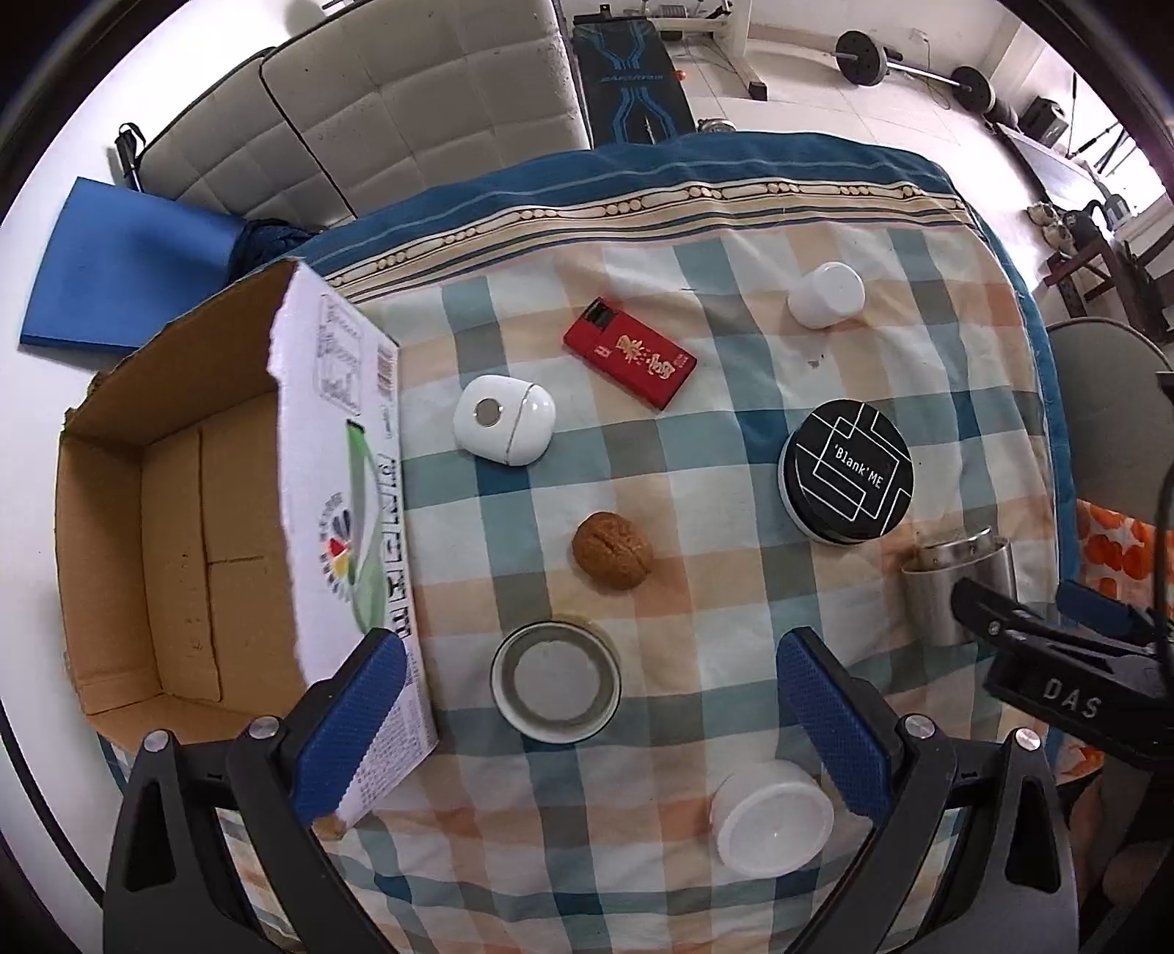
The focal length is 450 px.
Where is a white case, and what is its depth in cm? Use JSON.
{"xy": [503, 420], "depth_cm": 22.7}
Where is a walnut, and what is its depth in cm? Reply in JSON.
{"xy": [613, 551], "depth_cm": 21.0}
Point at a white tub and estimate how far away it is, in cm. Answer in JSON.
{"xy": [771, 815], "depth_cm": 17.9}
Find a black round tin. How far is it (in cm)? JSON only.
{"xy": [849, 472], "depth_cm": 19.9}
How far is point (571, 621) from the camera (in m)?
0.230
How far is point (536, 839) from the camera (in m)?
0.218
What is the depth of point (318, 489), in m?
0.156
